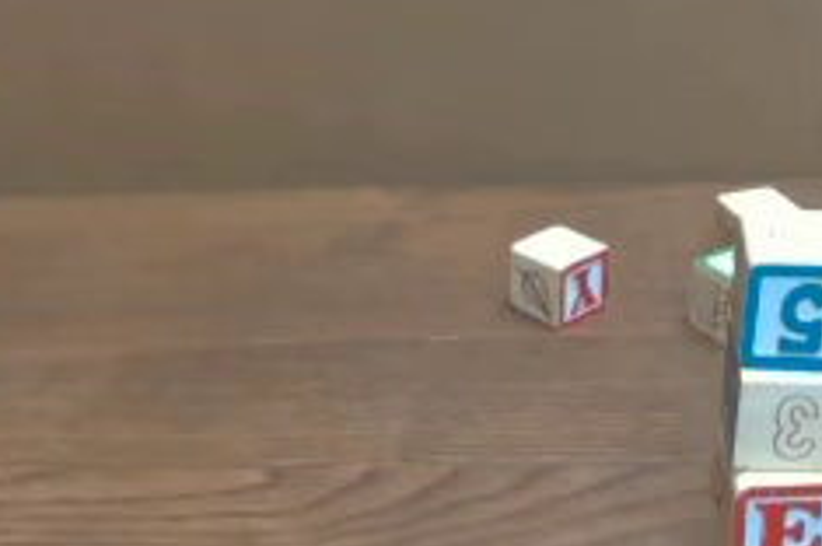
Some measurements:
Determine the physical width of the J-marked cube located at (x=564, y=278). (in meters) Around 0.040 meters, I'd say.
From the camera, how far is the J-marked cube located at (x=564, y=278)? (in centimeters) Depth: 47.0 centimeters.
